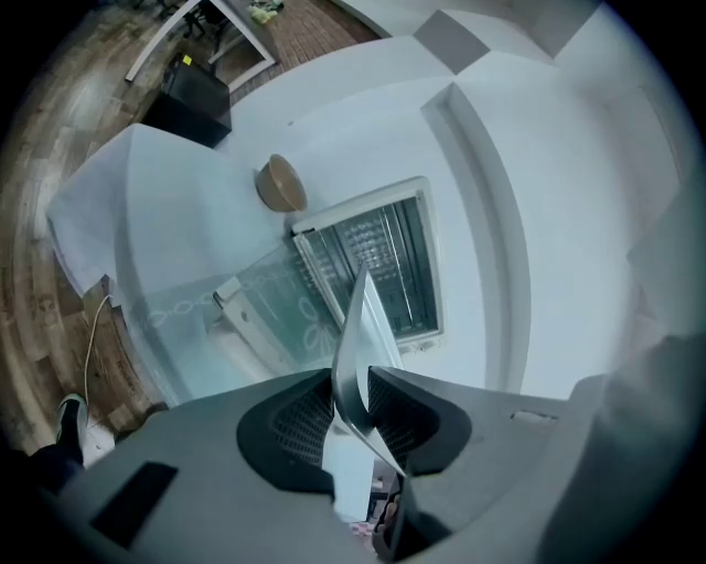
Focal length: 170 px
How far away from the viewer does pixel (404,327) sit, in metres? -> 0.430 m
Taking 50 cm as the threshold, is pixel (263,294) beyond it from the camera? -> No
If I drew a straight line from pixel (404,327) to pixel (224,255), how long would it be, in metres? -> 0.421 m
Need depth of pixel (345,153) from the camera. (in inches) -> 24.3 in
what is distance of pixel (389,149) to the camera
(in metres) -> 0.591 m
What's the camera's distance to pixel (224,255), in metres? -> 0.171 m
